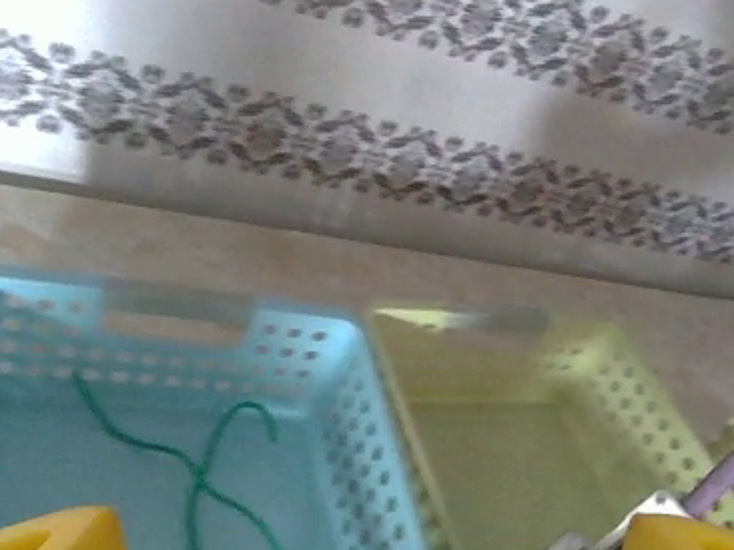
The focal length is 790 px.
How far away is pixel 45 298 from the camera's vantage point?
390mm

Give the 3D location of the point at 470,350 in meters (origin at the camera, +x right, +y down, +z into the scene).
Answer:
(0.068, 0.049, 0.522)

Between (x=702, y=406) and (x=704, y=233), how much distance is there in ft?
0.63

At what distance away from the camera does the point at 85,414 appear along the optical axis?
1.417 ft

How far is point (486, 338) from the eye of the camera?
20.51 inches

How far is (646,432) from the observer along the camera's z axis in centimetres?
52.5

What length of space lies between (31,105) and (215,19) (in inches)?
5.46

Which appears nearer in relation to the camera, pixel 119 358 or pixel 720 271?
pixel 119 358

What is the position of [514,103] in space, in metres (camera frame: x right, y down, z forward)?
(0.116, -0.135, 0.621)

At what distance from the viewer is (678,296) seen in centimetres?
80.1

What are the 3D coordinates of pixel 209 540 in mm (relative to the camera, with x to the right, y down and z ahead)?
(-81, 137, 407)

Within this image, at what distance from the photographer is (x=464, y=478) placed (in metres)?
0.51

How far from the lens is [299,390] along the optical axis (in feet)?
1.56

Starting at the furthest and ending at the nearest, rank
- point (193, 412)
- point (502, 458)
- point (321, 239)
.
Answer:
1. point (321, 239)
2. point (502, 458)
3. point (193, 412)

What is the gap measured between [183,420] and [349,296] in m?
0.19

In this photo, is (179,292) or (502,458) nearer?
(179,292)

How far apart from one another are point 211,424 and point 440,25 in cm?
31.7

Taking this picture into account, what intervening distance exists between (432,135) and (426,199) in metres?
0.06

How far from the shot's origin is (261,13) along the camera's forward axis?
1.716ft

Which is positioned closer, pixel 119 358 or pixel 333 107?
pixel 119 358

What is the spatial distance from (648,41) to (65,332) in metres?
0.47

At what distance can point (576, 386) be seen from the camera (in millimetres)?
580

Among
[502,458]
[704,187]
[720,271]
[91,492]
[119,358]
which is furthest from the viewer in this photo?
[720,271]
